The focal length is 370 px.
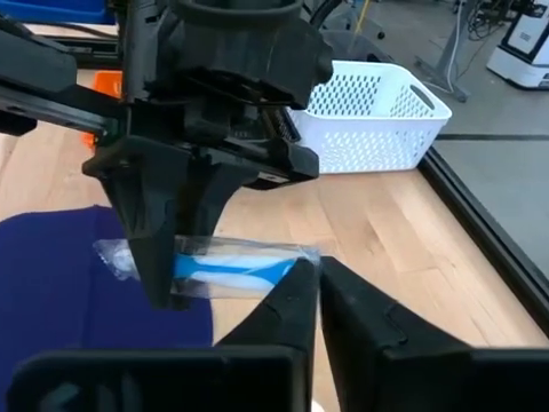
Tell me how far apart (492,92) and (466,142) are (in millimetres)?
1021

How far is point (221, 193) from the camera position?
190mm

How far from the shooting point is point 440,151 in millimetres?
2199

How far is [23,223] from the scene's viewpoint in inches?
13.21

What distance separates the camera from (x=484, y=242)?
0.396 m

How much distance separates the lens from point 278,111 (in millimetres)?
461

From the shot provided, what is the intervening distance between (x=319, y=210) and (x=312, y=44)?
265mm

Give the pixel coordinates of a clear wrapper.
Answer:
(238, 267)

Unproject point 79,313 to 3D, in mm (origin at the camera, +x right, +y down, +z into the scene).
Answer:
(-149, 82, 282)

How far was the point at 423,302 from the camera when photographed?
336 millimetres

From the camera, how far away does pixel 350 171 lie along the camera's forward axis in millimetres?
457

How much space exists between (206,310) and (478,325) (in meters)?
0.240

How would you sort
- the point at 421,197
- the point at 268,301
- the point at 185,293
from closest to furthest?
the point at 268,301
the point at 185,293
the point at 421,197

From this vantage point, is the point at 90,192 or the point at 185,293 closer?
the point at 185,293

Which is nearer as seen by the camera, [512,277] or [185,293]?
[185,293]

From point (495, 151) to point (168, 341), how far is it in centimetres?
255.2

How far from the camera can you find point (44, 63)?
13.0 cm

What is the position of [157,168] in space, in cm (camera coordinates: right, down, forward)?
(-5.1, -1.6, 16.2)
